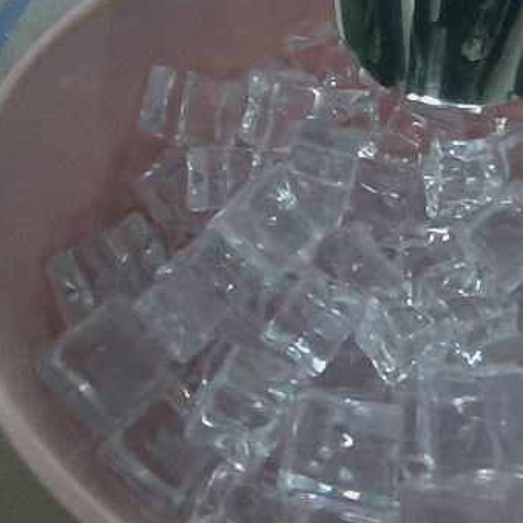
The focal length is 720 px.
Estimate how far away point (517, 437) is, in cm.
15.8
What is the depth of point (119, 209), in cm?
20.6
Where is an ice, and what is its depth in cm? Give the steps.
Location: (340, 452)
Edges: (285, 438), (399, 458)
Size in pixels = √((399 − 285)² + (458 − 438)²) = 116 px
Physical size ≈ 2.5 cm
Distance from the camera = focal length × physical size ÷ size in pixels = 720 × 2.5 ÷ 116 = 15.5 cm
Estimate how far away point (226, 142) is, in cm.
21.7
